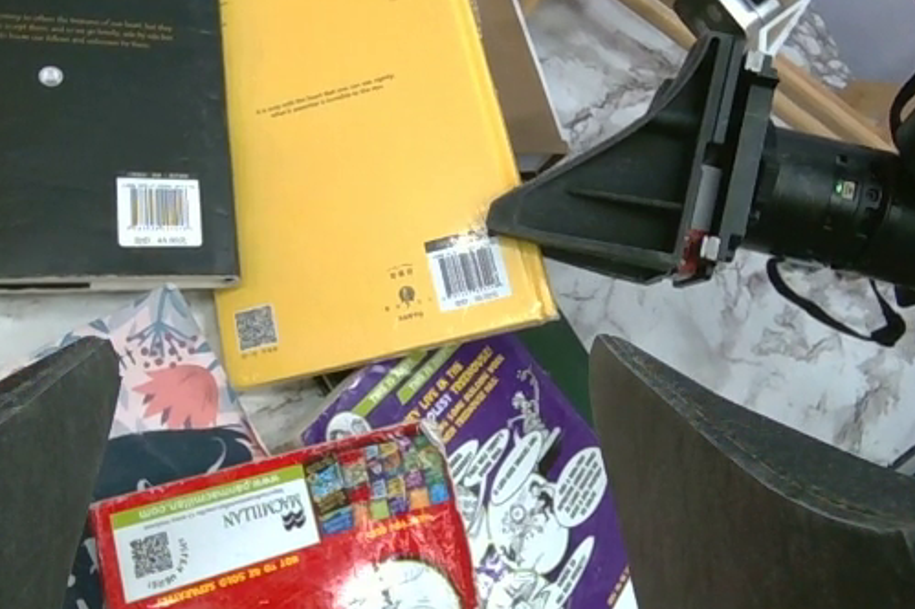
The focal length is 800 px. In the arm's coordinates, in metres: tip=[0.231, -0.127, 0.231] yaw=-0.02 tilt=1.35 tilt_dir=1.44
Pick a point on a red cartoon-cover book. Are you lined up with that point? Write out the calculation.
Red cartoon-cover book: at (286, 569)
Where the gripper would land if it went straight down: (170, 480)
Error right in the picture ≈ 0.044 m
Error up in the picture ≈ -0.027 m
Picture right, in the arm's axes = (cos(yaw), sin(yaw)) = (cos(-0.02), sin(-0.02)) = (1.000, -0.020)
Picture up, in the arm's axes = (-sin(yaw), cos(yaw)) = (0.020, 1.000)
Move = error right × picture right + error up × picture up = 0.044 × (1.000, -0.020) + (-0.027) × (0.020, 1.000) = (0.043, -0.028) m
Goal = tip + move = (0.231, -0.127) + (0.043, -0.028) = (0.274, -0.155) m
Distance to move = √(0.043² + (-0.028)²) = 0.051 m
Lined up (within 0.02 m)? 0.051 ≥ 0.02, so no
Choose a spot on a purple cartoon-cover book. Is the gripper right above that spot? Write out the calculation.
Purple cartoon-cover book: at (475, 389)
Where the gripper would land if it went straight down: (170, 480)
Error right in the picture ≈ 0.149 m
Error up in the picture ≈ 0.059 m
Picture right, in the arm's axes = (cos(yaw), sin(yaw)) = (cos(-0.02), sin(-0.02)) = (1.000, -0.020)
Picture up, in the arm's axes = (-sin(yaw), cos(yaw)) = (0.020, 1.000)
Move = error right × picture right + error up × picture up = 0.149 × (1.000, -0.020) + 0.059 × (0.020, 1.000) = (0.150, 0.056) m
Goal = tip + move = (0.231, -0.127) + (0.150, 0.056) = (0.381, -0.071) m
Distance to move = √(0.150² + 0.056²) = 0.160 m
Lined up (within 0.02 m)? 0.160 ≥ 0.02, so no
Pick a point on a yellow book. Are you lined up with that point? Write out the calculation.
Yellow book: at (373, 162)
Where the gripper would land if it went straight down: (170, 480)
Error right in the picture ≈ 0.078 m
Error up in the picture ≈ 0.151 m
Picture right, in the arm's axes = (cos(yaw), sin(yaw)) = (cos(-0.02), sin(-0.02)) = (1.000, -0.020)
Picture up, in the arm's axes = (-sin(yaw), cos(yaw)) = (0.020, 1.000)
Move = error right × picture right + error up × picture up = 0.078 × (1.000, -0.020) + 0.151 × (0.020, 1.000) = (0.081, 0.149) m
Goal = tip + move = (0.231, -0.127) + (0.081, 0.149) = (0.312, 0.022) m
Distance to move = √(0.081² + 0.149²) = 0.170 m
Lined up (within 0.02 m)? 0.170 ≥ 0.02, so no
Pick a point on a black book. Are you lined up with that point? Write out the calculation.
Black book: at (43, 134)
Where the gripper would land if it went straight down: (170, 480)
Error right in the picture ≈ -0.062 m
Error up in the picture ≈ 0.151 m
Picture right, in the arm's axes = (cos(yaw), sin(yaw)) = (cos(-0.02), sin(-0.02)) = (1.000, -0.020)
Picture up, in the arm's axes = (-sin(yaw), cos(yaw)) = (0.020, 1.000)
Move = error right × picture right + error up × picture up = -0.062 × (1.000, -0.020) + 0.151 × (0.020, 1.000) = (-0.059, 0.152) m
Goal = tip + move = (0.231, -0.127) + (-0.059, 0.152) = (0.172, 0.025) m
Distance to move = √((-0.059)² + 0.152²) = 0.163 m
Lined up (within 0.02 m)? 0.163 ≥ 0.02, so no
